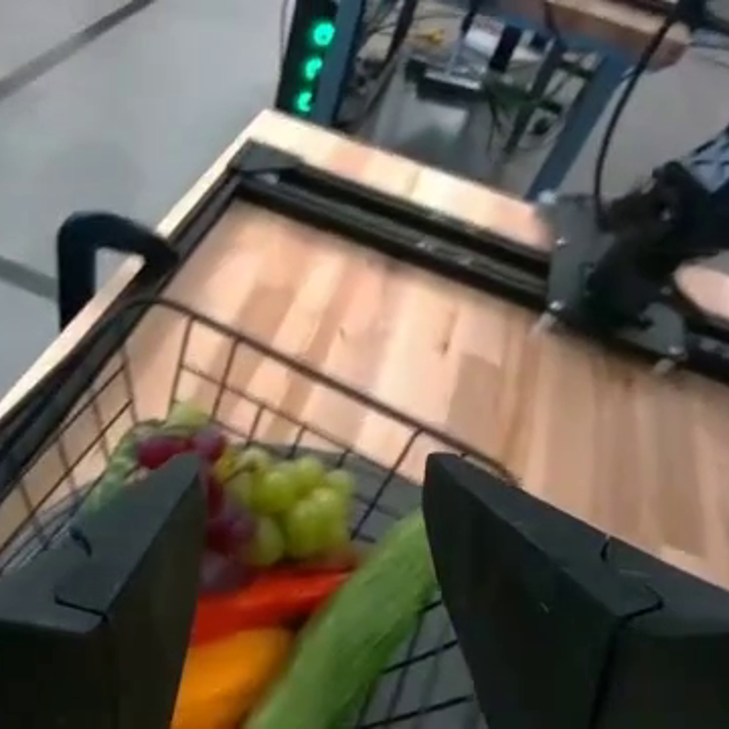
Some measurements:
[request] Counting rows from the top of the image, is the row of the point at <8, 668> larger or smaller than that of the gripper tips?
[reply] Larger
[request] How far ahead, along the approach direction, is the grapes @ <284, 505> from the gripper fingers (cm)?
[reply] ~16.8 cm
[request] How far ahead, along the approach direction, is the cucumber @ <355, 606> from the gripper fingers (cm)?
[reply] ~13.5 cm
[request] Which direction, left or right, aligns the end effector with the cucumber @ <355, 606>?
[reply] Right
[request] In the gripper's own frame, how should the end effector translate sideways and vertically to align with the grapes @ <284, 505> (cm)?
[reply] 0.3 cm to the left, then 10.6 cm down
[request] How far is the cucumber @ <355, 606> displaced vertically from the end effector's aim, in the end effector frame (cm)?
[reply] 13.7 cm down
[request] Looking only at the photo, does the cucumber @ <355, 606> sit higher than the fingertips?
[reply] No
